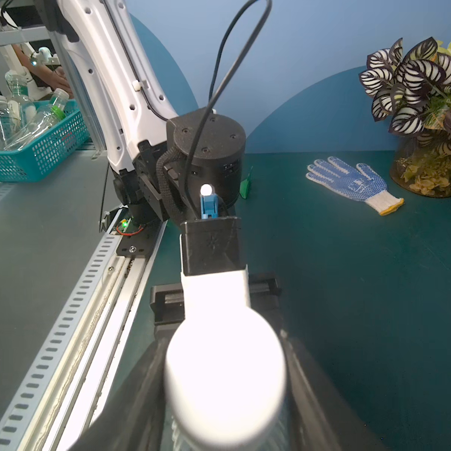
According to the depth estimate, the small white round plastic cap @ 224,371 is 8 centimeters from the camera.
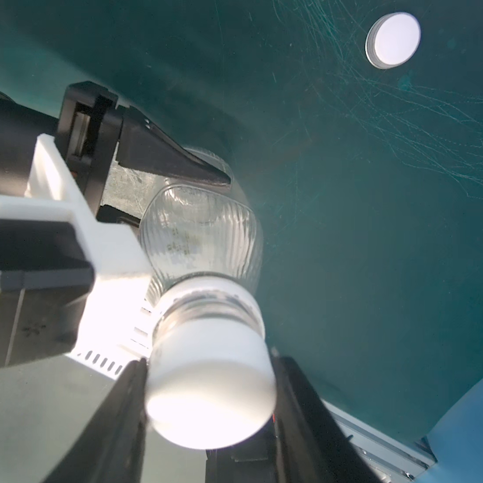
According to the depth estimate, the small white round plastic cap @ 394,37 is 25 centimeters from the camera.
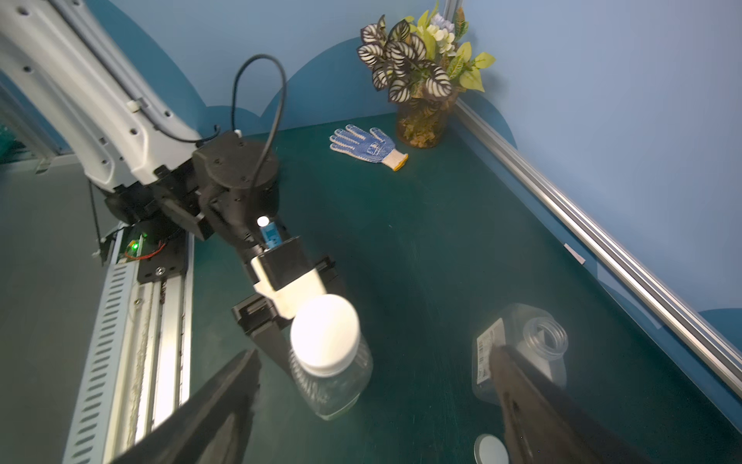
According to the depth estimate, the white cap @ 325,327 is 15 centimeters from the camera.
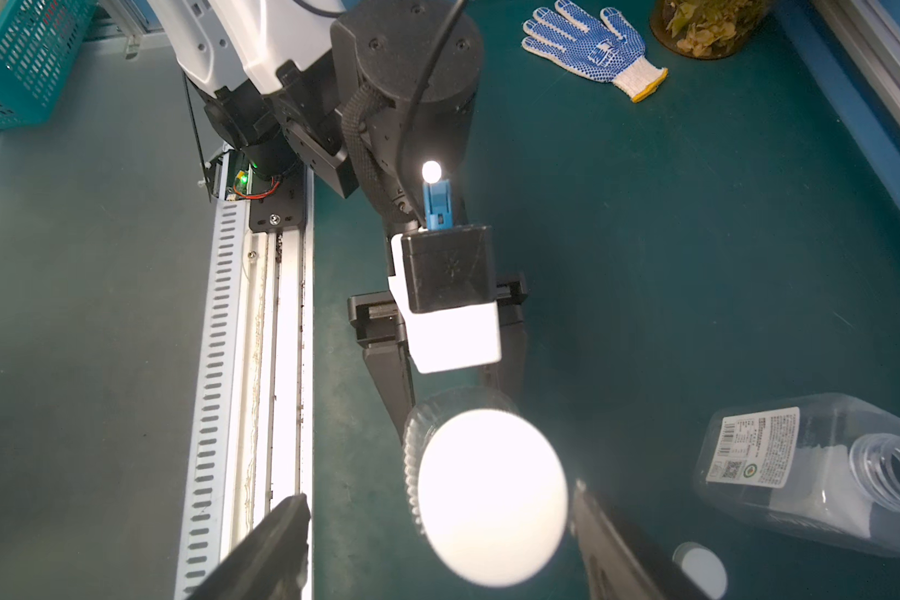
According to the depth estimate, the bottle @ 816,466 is 24 centimeters from the camera.
